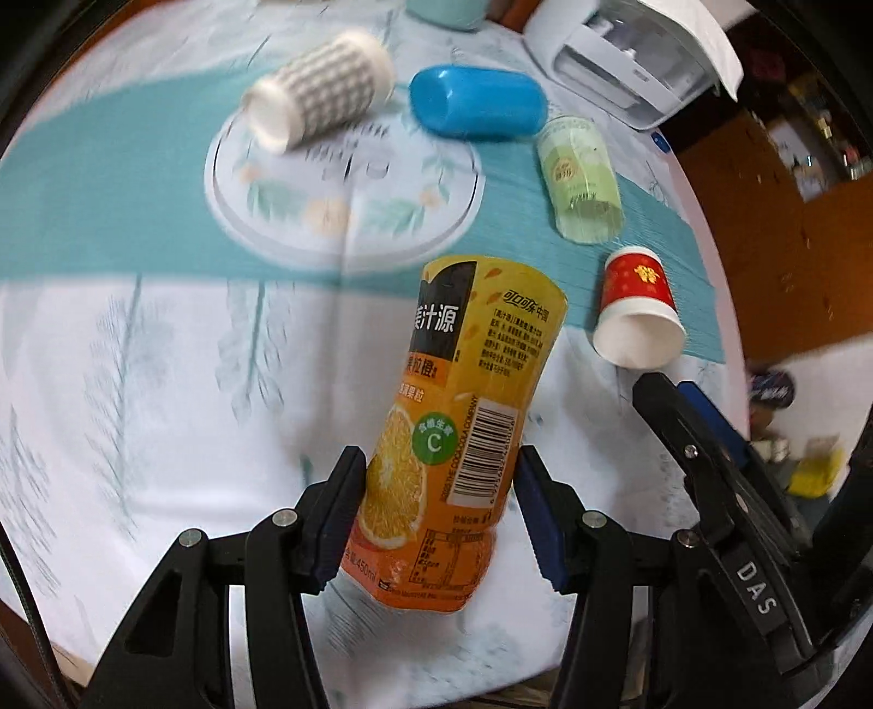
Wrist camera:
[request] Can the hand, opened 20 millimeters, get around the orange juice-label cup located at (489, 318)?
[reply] No
